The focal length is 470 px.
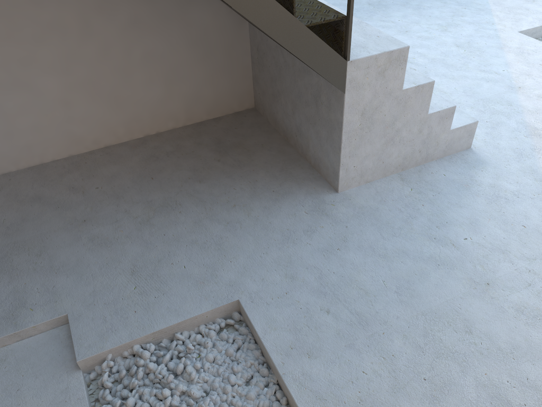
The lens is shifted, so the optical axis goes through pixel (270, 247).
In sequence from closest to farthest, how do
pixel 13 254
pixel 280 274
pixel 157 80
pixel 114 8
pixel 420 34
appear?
pixel 280 274
pixel 13 254
pixel 114 8
pixel 157 80
pixel 420 34

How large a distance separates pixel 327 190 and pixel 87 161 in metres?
1.52

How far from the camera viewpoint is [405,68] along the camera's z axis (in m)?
2.24

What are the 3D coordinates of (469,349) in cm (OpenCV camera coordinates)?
(78, 40, 183)

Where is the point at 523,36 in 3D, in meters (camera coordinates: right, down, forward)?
(2.19, -1.83, 4.05)

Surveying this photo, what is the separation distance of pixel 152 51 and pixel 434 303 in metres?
2.15

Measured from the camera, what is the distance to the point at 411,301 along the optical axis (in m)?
2.02

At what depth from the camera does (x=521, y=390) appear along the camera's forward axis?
1.70 m

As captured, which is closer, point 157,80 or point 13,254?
point 13,254

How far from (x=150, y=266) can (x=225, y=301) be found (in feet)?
1.45

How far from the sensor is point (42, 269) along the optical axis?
226 cm

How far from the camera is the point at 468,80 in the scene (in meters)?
3.49

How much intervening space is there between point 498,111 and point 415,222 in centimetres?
136

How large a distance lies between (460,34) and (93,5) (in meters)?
3.14

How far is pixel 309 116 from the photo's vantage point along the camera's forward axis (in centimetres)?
259

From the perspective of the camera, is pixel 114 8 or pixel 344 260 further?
pixel 114 8

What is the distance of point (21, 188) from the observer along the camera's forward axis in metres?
2.75

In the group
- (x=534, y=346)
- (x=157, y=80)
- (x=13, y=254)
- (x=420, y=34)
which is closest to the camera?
(x=534, y=346)

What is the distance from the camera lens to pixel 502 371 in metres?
1.76

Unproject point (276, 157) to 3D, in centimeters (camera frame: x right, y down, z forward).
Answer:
(3, -55, 287)

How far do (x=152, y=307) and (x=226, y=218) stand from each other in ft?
2.15

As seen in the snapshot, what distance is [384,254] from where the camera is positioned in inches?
87.7

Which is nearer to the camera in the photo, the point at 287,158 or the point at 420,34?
the point at 287,158
